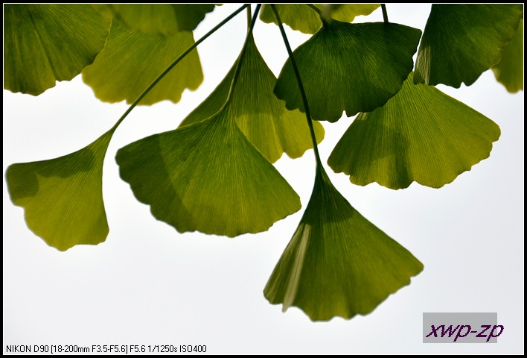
Q: Need depth of the ginkgo leaf near column 207, row 179 from the camera. [m] Leave out the unit.
A: 0.248
Q: the depth at the spot at column 286, row 74, in m? Leave out the unit.
A: 0.241
Q: What's the distance from my viewpoint to the leaf stem near column 299, row 87, in m? Leave out the unit.
A: 0.239
Q: What's the z-distance of the spot at column 454, row 142 from the camera, in m? Leave out the unit.
A: 0.267
